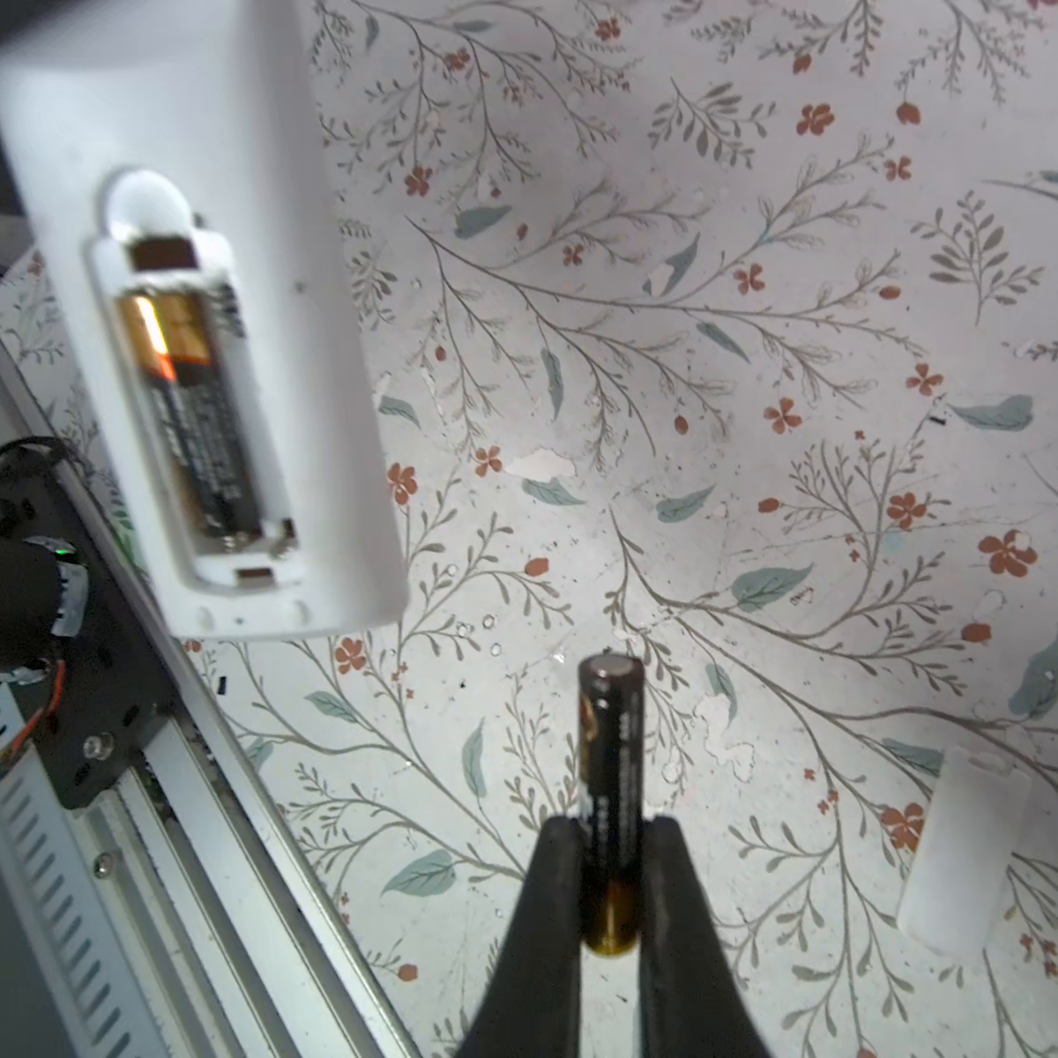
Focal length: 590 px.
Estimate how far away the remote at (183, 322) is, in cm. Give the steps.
Real span ≈ 4.9 cm
Endpoints: (70, 344), (350, 292)
Span in the image = √((350 − 70)² + (344 − 292)²) = 285 px
Depth = focal length × real span / span in the image = 590 × 4.9 / 285 = 10.1 cm
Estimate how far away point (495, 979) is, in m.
0.063
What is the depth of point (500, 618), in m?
0.256
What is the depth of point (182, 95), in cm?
9.1
